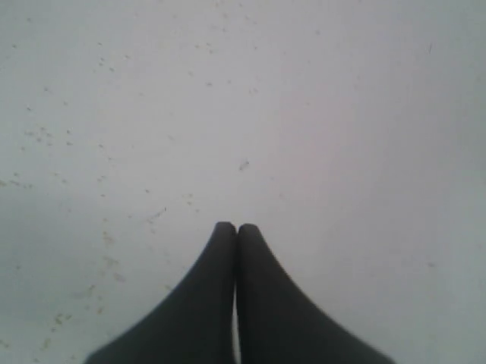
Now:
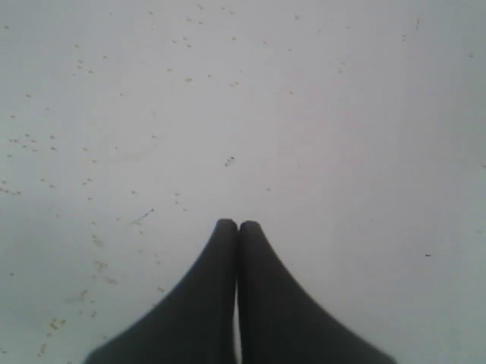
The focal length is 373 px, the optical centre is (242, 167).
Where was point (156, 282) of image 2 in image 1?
[164, 281]
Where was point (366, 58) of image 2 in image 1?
[376, 74]
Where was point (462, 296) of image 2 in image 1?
[457, 307]
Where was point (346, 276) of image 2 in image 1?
[349, 283]
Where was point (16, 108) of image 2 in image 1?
[32, 100]
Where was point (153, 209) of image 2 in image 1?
[164, 209]
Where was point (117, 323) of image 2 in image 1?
[123, 320]
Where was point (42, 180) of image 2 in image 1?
[55, 173]
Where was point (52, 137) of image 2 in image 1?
[67, 132]
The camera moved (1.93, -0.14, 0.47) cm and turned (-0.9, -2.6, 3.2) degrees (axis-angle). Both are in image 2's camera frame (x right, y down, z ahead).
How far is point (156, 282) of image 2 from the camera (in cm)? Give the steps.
In image 1: (164, 281)
Lens distortion: small
Without the rotation = (164, 281) rotated by (0.9, 2.6, -3.2) degrees = (188, 277)
Parallax in x = 188 - 156 = 32 px
Pixels from centre = 188 - 242 = -54 px
Depth = (focal length · move right - pixels from centre · move ahead) / parallax = (373 · 1.93 - (-54) · 0.47) / 32 = (719.89 - (-25.38)) / 32 = 745.27 / 32 = 23.3 cm
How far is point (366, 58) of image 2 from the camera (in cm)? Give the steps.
In image 1: (376, 74)
Lens distortion: small
Without the rotation = (376, 74) rotated by (0.9, 2.6, -3.2) degrees = (390, 58)
Parallax in x = 390 - 366 = 24 px
Pixels from centre = 390 - 242 = 148 px
Depth = (focal length · move right - pixels from centre · move ahead) / parallax = (373 · 1.93 - 148 · 0.47) / 24 = (719.89 - 69.56) / 24 = 650.33 / 24 = 27.1 cm
